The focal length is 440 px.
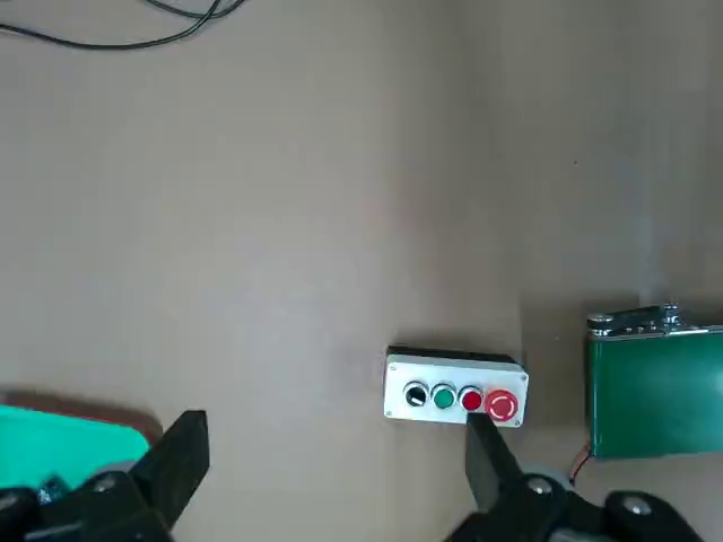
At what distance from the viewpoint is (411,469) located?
61.3cm

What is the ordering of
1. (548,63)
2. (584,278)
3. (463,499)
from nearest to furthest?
(548,63) < (584,278) < (463,499)

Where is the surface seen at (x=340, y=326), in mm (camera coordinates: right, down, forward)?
(-30, 66, 588)

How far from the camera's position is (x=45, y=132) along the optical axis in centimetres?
56.1

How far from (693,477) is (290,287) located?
617 millimetres

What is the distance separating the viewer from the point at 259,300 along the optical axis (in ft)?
1.92

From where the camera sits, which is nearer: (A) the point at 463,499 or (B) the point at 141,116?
(B) the point at 141,116

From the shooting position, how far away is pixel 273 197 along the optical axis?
566 mm

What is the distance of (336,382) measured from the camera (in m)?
0.60

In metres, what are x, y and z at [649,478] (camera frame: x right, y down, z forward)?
(0.400, 0.282, 0.609)

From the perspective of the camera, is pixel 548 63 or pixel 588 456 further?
pixel 588 456

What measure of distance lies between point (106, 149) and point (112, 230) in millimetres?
105

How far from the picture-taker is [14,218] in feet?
1.89

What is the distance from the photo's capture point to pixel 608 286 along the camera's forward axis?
22.61 inches

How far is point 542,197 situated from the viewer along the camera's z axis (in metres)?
0.56

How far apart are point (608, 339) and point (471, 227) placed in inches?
8.35

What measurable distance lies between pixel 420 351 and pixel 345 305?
0.12 meters

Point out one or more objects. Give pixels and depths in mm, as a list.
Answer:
- control box [455, 392]: 521 mm
